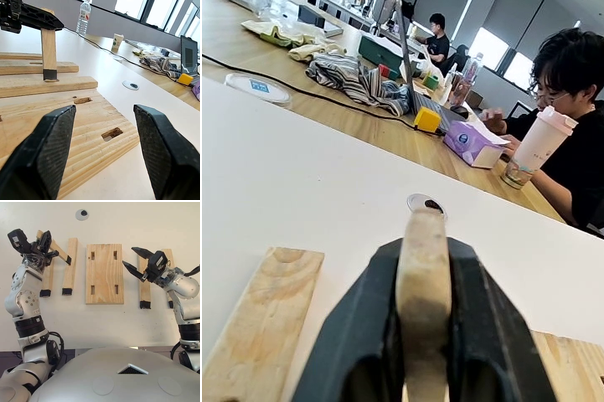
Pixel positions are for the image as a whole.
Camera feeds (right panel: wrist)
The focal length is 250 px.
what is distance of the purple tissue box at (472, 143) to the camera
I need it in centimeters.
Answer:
61.8 centimeters
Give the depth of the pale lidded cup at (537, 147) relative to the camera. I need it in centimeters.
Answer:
58.4 centimeters
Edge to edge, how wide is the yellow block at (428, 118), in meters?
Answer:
0.065 meters
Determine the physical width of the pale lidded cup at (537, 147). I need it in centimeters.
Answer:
7.3 centimeters
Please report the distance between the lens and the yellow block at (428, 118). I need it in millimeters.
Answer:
649 millimeters
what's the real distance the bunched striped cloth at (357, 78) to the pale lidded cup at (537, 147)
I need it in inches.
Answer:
17.9 inches
